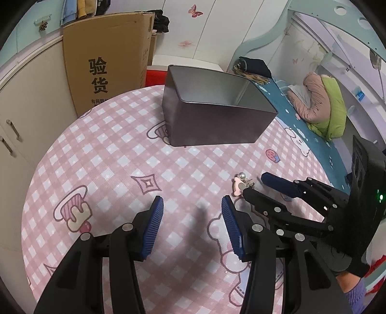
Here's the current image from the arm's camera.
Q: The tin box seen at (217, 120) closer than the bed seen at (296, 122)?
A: yes
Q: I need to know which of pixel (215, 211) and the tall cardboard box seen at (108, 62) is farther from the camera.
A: the tall cardboard box seen at (108, 62)
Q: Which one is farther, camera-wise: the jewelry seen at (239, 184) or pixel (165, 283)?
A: the jewelry seen at (239, 184)
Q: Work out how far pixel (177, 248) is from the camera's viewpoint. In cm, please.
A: ~12.4 centimetres
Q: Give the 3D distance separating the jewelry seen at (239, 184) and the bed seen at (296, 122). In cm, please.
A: ~121.7 centimetres
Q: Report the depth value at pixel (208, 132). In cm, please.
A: ~17.8 centimetres
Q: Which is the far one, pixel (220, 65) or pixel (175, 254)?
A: pixel (220, 65)
